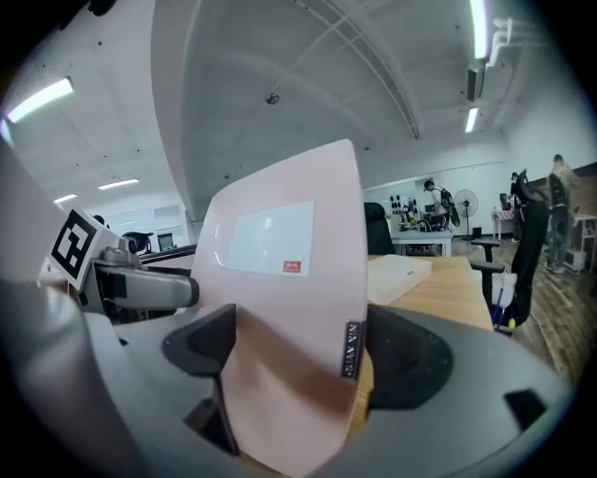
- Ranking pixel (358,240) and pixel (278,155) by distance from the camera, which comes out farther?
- pixel (278,155)
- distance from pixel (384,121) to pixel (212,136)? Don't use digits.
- fifteen feet
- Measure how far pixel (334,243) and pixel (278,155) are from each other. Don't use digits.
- sixteen feet
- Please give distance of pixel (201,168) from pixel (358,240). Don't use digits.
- seventeen feet
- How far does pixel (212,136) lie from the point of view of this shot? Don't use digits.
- nine feet
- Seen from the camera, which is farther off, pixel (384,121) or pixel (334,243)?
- pixel (384,121)
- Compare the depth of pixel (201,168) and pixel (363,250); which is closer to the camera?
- pixel (363,250)
